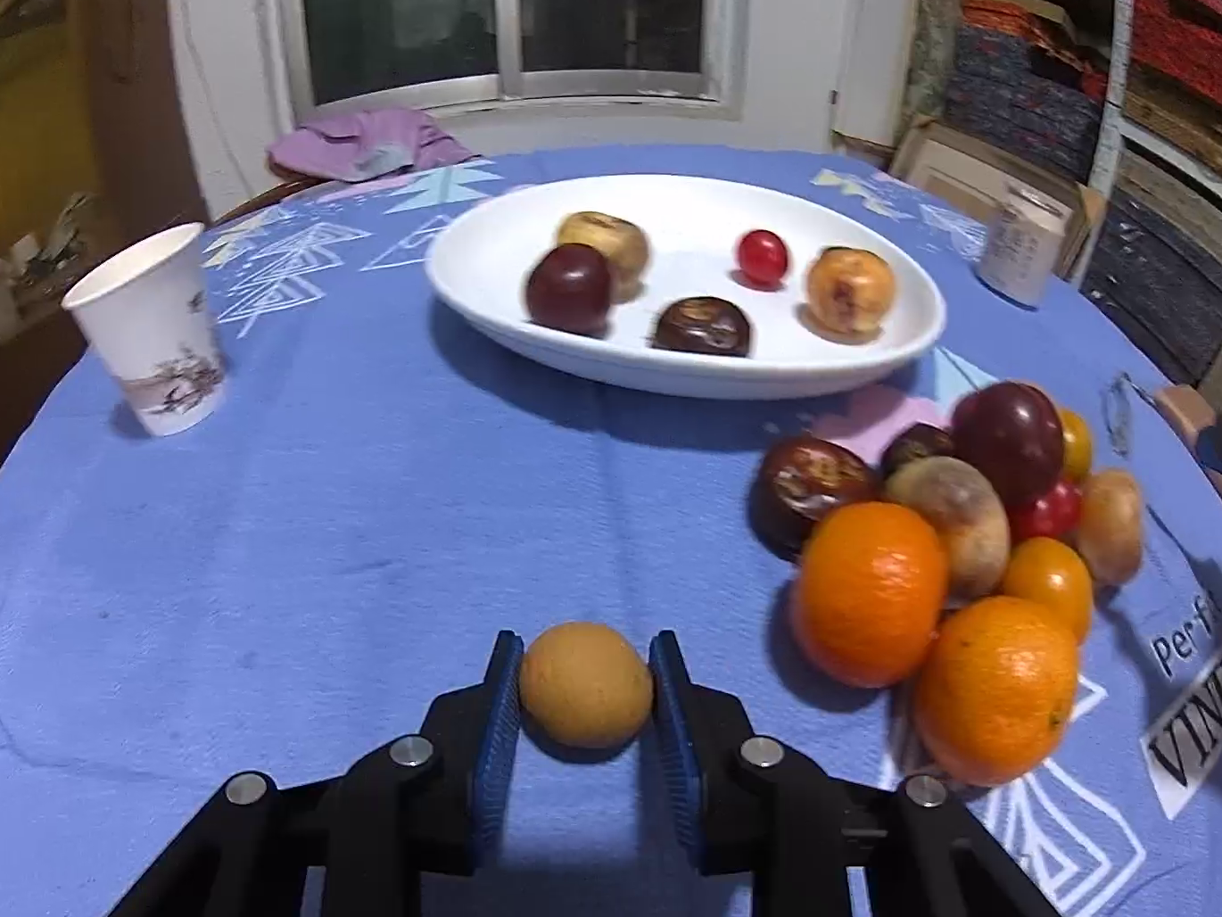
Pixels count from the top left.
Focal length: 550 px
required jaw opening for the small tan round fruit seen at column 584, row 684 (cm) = 2.8
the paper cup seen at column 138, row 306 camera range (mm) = 155
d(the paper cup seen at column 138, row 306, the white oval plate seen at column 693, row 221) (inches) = 12.5
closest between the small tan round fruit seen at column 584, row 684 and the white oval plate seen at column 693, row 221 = small tan round fruit
